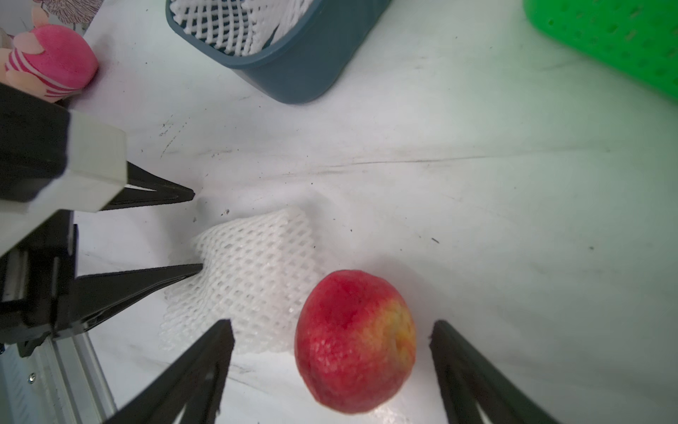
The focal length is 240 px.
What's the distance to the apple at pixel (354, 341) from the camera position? 0.096 m.
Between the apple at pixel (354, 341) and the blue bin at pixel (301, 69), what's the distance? 0.154 m.
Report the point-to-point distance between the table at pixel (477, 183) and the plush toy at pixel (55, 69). 0.526 m.
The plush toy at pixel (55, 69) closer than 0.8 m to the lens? Yes.
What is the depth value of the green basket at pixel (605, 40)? 0.117 m.
